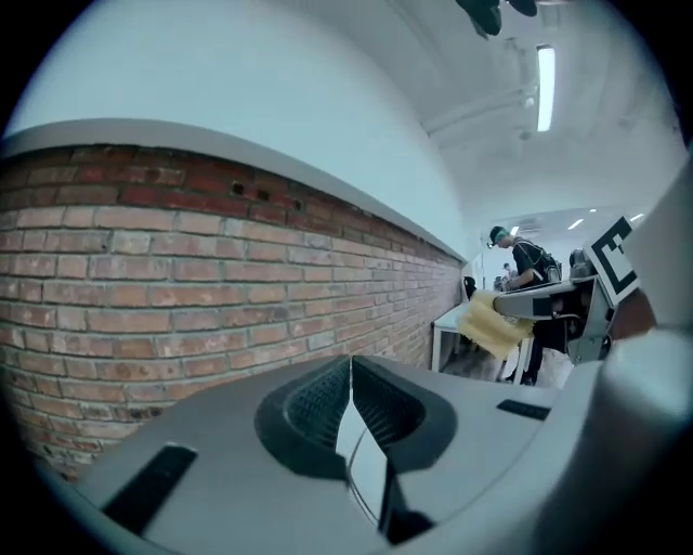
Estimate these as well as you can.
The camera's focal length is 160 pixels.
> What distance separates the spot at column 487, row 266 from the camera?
3.380 m
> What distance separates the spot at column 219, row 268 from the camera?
0.347 m
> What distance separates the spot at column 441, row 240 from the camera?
1.220 m
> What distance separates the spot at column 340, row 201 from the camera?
0.649 m
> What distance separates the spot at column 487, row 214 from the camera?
2.417 m
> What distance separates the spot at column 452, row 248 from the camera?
1.539 m
